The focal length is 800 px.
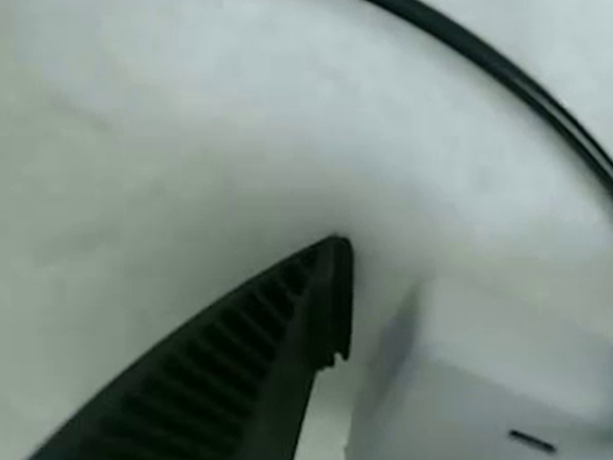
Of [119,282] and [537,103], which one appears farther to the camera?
[119,282]

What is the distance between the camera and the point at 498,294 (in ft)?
0.393

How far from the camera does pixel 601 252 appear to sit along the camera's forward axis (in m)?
0.116

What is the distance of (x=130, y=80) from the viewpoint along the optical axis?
11.7 cm

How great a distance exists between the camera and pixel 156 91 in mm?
117

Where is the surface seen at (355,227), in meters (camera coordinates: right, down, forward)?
(0.007, 0.000, 0.121)

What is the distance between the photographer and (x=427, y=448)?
0.360ft

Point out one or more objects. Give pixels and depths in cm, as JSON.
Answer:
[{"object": "white outlet socket", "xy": [523, 430], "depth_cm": 10.5}]

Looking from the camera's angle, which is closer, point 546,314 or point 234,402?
point 234,402

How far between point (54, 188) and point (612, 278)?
0.281 ft

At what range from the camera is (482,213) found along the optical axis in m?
0.116

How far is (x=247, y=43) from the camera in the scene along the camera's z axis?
0.365ft

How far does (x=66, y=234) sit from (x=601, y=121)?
0.083 meters

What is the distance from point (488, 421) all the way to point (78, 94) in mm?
74

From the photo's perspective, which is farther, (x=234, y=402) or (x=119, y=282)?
(x=119, y=282)

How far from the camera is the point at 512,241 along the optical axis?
0.385ft

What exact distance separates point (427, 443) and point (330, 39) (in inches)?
2.23

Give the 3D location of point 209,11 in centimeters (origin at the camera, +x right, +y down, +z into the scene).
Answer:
(-1.3, -3.0, 11.0)
